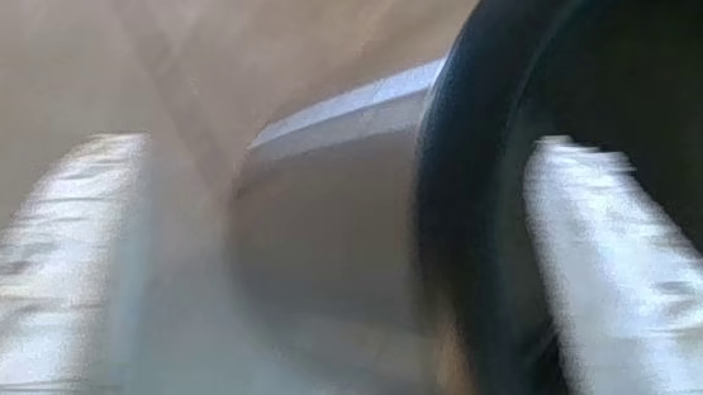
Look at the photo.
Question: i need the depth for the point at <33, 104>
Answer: Roughly 487 mm

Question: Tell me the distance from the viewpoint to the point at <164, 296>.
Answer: Roughly 499 mm

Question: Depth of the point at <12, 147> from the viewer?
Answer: Roughly 482 mm

